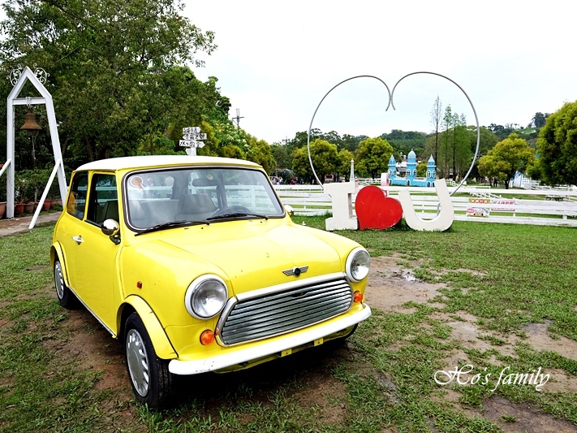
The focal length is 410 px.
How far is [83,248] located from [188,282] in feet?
6.19

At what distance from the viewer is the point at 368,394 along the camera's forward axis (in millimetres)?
2907

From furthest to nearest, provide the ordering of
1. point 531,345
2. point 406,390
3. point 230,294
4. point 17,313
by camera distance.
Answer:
point 17,313 > point 531,345 > point 406,390 > point 230,294

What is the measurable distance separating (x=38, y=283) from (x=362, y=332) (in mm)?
4604

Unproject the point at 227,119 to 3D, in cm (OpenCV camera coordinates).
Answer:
(-634, -1013, 4228)

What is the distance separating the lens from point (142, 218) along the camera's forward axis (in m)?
3.21

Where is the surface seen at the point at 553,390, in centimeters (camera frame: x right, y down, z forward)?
(191, 126, 297)

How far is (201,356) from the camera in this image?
2445 millimetres

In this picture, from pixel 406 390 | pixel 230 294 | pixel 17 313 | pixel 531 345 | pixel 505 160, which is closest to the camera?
pixel 230 294

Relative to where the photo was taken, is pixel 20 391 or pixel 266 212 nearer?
pixel 20 391

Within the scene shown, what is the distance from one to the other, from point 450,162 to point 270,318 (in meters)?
45.2

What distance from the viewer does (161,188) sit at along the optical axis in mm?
3437

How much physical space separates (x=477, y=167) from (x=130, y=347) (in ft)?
185

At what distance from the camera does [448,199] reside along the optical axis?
33.4 ft

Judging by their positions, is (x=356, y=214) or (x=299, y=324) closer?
(x=299, y=324)

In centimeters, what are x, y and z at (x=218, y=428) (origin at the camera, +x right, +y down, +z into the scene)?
(-44, 133, 255)

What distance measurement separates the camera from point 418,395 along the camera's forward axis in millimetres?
2911

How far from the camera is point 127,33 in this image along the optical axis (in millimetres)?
16744

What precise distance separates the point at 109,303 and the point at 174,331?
40.7 inches

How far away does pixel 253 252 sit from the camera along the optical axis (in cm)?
279

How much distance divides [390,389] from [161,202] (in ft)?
7.56

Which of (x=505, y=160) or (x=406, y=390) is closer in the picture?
(x=406, y=390)

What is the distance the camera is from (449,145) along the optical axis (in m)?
38.5
